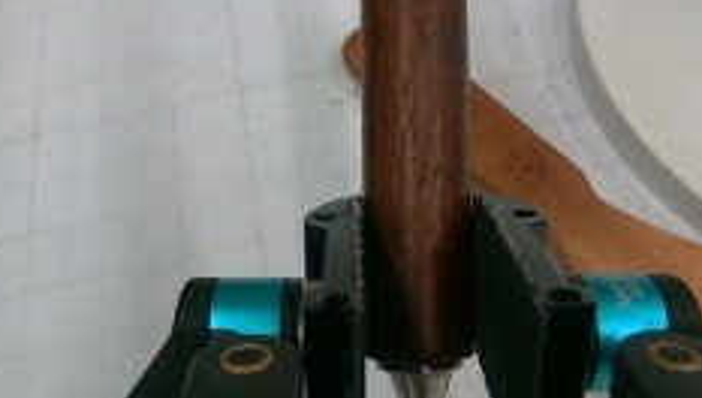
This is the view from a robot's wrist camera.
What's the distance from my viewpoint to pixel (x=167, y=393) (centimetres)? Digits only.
7.1
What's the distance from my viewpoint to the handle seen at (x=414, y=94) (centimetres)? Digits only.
10.1
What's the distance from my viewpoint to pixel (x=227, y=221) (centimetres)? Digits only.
19.8
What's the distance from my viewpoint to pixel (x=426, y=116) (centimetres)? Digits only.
10.0
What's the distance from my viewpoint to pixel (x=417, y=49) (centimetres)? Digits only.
10.1
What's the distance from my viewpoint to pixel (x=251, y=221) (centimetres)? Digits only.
19.7
